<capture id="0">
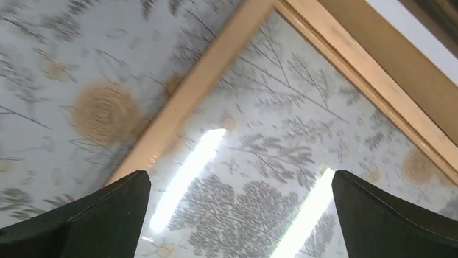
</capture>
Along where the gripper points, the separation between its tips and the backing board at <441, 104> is 11.8 centimetres.
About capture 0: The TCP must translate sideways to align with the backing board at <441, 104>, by 17.6 centimetres to the right.
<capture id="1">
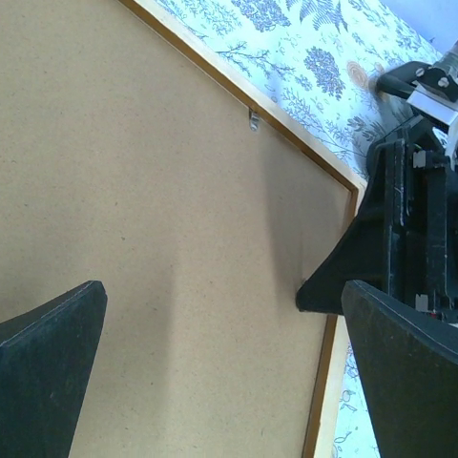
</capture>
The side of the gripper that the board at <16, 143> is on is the left.
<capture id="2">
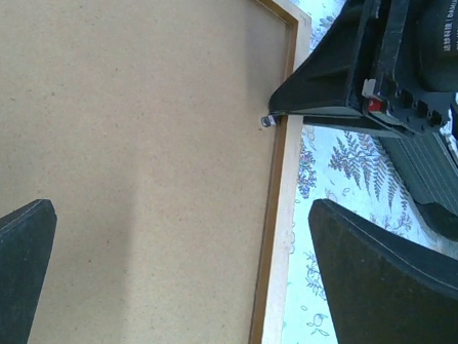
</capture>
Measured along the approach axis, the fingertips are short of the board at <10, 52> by 10.5 centimetres.
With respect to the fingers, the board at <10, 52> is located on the left.
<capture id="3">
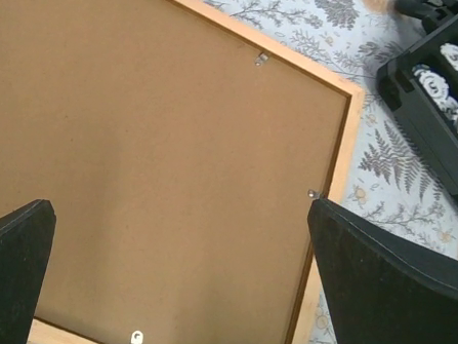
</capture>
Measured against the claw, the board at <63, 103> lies left.
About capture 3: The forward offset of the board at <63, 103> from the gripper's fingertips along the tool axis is 19.4 centimetres.
